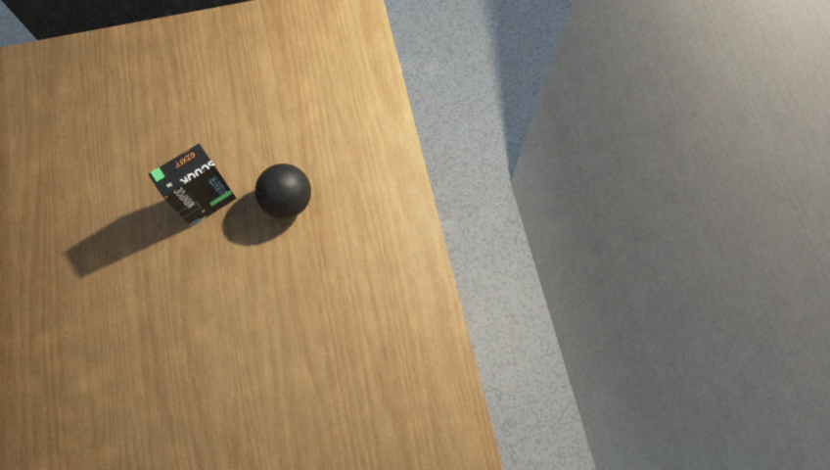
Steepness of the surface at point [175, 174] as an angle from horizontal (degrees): 0°
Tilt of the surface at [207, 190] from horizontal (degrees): 90°
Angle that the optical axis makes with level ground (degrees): 71°
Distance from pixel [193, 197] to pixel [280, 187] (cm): 10 cm
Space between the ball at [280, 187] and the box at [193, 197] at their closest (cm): 3 cm
